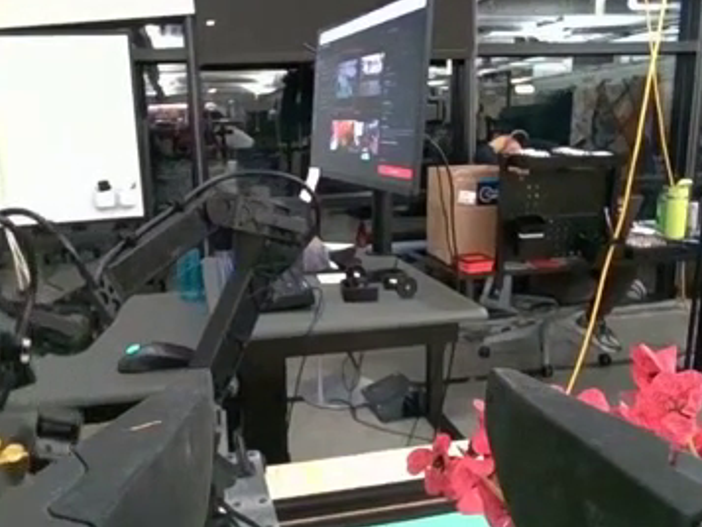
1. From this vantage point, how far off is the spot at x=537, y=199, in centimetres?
around 238.1 cm
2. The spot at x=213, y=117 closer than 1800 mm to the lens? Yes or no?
no
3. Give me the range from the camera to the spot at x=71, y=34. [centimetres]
around 300.3 cm
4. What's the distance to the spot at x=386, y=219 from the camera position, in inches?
around 60.7 in
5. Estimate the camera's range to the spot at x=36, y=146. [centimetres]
around 295.0 cm
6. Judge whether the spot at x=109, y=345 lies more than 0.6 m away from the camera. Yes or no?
yes
